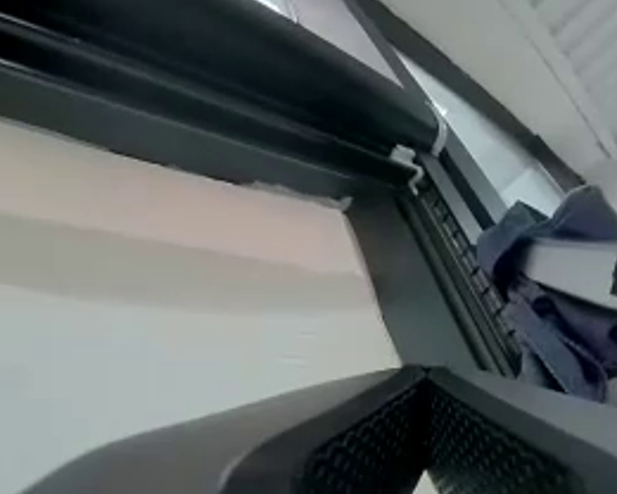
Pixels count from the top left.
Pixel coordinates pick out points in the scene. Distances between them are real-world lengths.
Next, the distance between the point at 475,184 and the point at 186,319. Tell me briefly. That's roughly 222 millimeters.
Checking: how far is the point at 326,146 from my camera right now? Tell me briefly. 214 millimeters or so.
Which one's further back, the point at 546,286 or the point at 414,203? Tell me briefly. The point at 414,203.
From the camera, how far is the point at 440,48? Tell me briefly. About 1150 millimeters.
